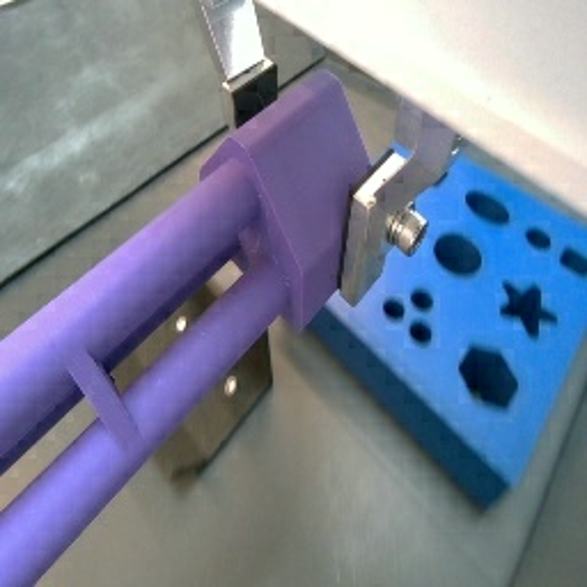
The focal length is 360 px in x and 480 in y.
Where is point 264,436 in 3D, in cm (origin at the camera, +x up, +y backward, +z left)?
(-9.3, -30.8, 1.9)

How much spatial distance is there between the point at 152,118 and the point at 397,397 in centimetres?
41.3

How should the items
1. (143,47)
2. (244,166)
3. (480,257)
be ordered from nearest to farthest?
(244,166) < (480,257) < (143,47)

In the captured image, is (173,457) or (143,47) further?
(143,47)

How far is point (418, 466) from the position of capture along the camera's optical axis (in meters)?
0.291

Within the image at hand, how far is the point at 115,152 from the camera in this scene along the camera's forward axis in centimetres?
46.0

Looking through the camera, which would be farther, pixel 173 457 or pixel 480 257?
pixel 480 257

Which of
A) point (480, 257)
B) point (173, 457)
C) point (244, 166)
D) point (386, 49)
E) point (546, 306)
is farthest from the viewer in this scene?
point (480, 257)

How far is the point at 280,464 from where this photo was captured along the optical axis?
296mm

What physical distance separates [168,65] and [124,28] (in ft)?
0.203

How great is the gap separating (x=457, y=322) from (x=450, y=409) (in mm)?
63

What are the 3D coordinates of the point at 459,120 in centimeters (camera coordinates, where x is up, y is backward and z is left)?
(2.5, -6.9, -3.4)

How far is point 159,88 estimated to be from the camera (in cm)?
49.1

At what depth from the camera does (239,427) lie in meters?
0.313

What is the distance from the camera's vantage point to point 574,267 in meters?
0.335

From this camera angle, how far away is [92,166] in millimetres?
446

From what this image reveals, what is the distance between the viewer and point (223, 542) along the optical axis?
270mm

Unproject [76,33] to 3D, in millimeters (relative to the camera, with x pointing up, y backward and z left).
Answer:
(247, -448, 266)

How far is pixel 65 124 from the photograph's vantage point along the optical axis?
435 millimetres

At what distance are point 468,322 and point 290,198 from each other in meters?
0.243

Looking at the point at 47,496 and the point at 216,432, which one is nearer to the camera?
the point at 47,496

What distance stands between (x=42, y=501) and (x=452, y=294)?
30.6cm

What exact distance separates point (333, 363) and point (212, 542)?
6.05 inches
